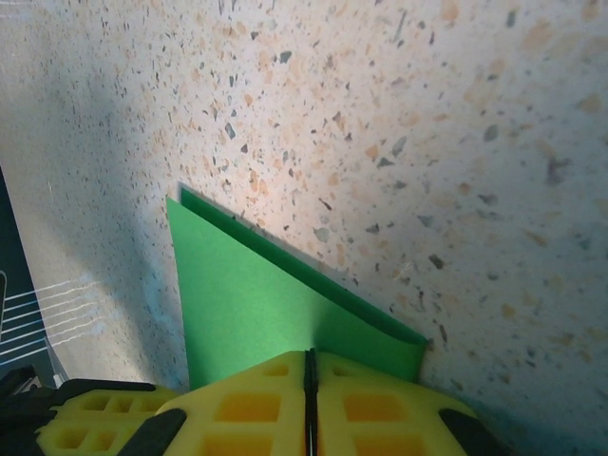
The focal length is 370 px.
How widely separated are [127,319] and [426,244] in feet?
0.687

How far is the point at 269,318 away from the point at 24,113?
1.102ft

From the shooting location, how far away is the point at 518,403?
6.0 cm

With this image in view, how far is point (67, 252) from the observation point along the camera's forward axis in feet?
1.027

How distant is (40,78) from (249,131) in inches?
9.19

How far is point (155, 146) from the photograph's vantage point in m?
0.137

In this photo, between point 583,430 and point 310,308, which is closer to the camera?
point 583,430

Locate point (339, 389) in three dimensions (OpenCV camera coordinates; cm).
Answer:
(0.6, 3.0, 7.0)

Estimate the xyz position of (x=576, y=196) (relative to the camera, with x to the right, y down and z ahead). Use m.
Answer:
(0.035, -0.005, 0.048)

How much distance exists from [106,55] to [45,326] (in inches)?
24.17

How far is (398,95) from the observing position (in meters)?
0.063

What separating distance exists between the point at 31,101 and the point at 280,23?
29.2 centimetres

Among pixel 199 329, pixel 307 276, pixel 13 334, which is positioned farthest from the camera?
pixel 13 334

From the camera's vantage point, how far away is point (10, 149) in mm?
424

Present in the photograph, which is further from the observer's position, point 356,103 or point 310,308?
point 310,308

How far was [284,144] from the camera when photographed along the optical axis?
86 mm

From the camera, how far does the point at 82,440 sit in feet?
0.450

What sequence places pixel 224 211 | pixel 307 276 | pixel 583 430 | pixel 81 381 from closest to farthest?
1. pixel 583 430
2. pixel 307 276
3. pixel 224 211
4. pixel 81 381

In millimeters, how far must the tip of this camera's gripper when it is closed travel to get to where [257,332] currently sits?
27

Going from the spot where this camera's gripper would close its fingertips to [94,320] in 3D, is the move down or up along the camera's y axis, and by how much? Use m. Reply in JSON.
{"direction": "down", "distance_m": 0.038}

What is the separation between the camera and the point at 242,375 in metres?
0.076

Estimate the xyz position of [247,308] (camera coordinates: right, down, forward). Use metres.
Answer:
(-0.018, 0.024, 0.115)

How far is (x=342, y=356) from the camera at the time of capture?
0.086 meters

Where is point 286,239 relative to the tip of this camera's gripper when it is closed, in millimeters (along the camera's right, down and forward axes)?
(-6, -33, 1)

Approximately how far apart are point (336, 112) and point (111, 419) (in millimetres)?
148

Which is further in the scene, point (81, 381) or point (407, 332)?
point (81, 381)

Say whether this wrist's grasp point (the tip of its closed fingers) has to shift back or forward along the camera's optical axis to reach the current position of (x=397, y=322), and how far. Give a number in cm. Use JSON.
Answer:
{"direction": "back", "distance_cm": 1.9}
